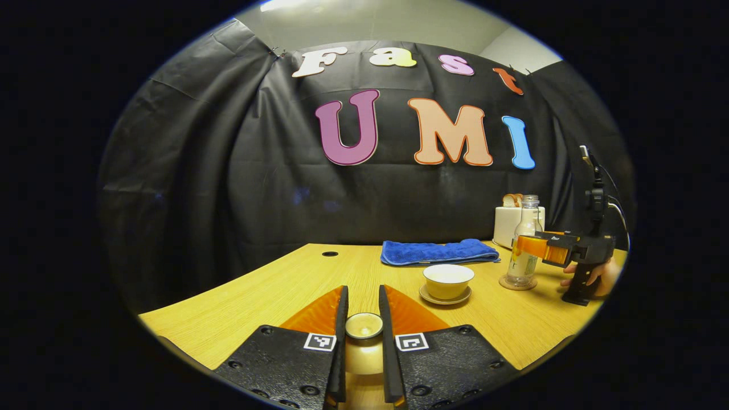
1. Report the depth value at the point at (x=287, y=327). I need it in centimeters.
7.8
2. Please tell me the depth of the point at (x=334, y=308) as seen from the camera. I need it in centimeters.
10.6
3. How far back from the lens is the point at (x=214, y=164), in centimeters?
46.4
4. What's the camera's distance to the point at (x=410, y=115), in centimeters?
60.5
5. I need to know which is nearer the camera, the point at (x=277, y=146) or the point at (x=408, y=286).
point at (x=408, y=286)
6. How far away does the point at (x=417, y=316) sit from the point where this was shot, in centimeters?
9.5
